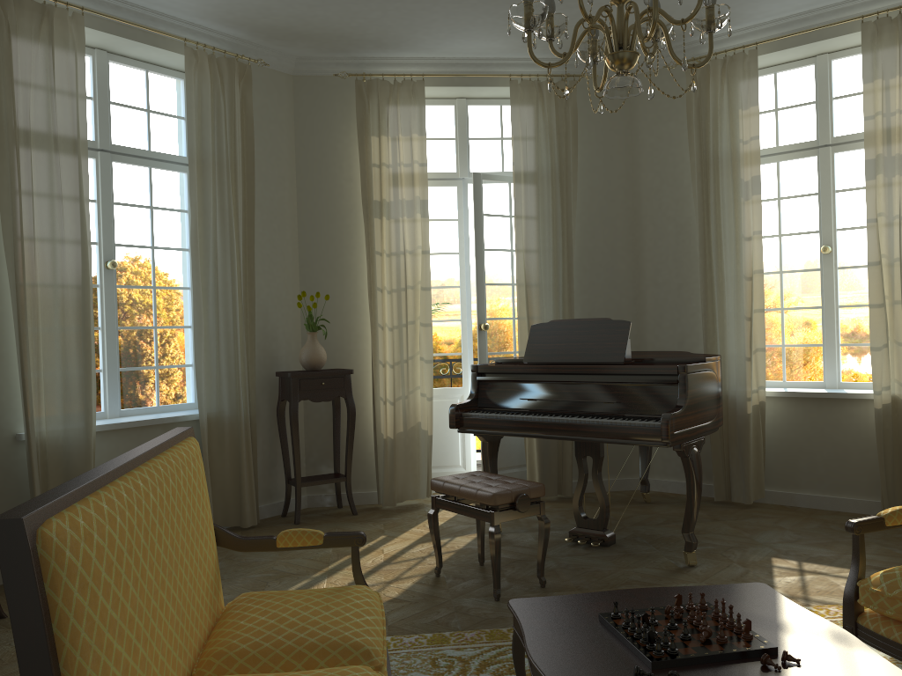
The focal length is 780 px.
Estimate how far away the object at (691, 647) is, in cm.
221.0
